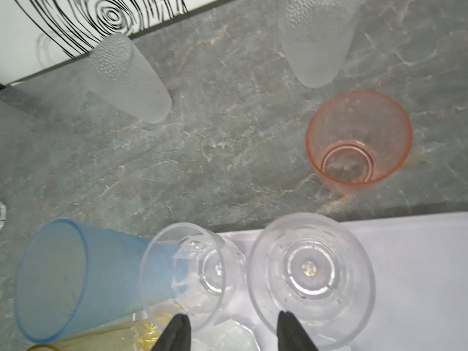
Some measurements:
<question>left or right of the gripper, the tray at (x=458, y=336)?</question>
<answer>right</answer>
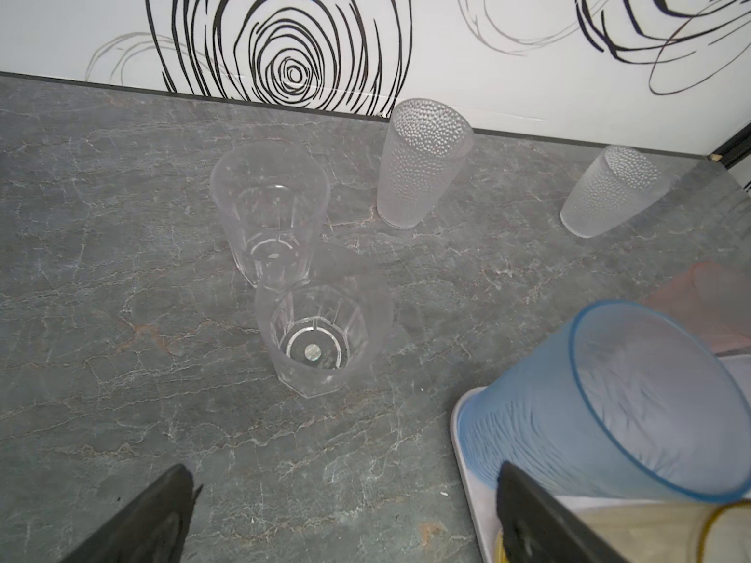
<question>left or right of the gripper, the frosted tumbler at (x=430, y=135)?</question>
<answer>right</answer>
